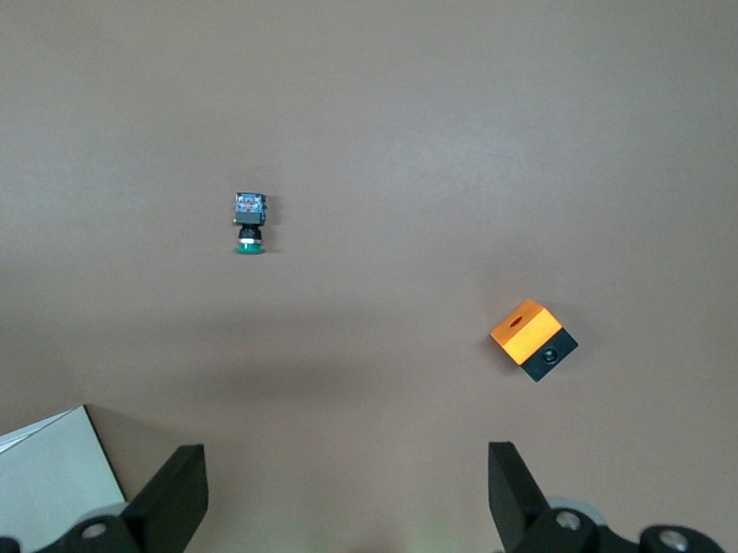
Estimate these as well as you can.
How far does the camera sit from the spot at (395, 477), in millimeters? Roughly is fine. Spell it out.
Six hundred ninety-five millimetres
Tell me if the spot at (616, 75) is nearer to the camera than 970 millimetres. Write 1 for yes and 0 for no.
1
How far would I have to move to get from the spot at (548, 106) to the spot at (616, 75) in a straight line, in millimeters? Roughly is fine. Spell it out.
Ninety-six millimetres
Give me the range from the camera to the spot at (548, 106). Report lengths in millimeters. Roughly is fine. Spell it out.
Six hundred twenty-three millimetres
Give the depth of the spot at (241, 31) relative to the camera. Report lengths in millimeters. Roughly is fine. Spell it out.
Six hundred twenty-eight millimetres
What's the distance from my viewpoint to the spot at (626, 45), in millimeters? Roughly is fine. Spell it out.
Six hundred nine millimetres
What depth would a depth sensor at the camera report for the spot at (583, 385), in millimeters? Roughly is fine. Spell it out.
Six hundred sixty-seven millimetres
i need the depth for the spot at (641, 95)
Report lengths in millimeters. Roughly is fine. Spell it out.
Six hundred sixteen millimetres
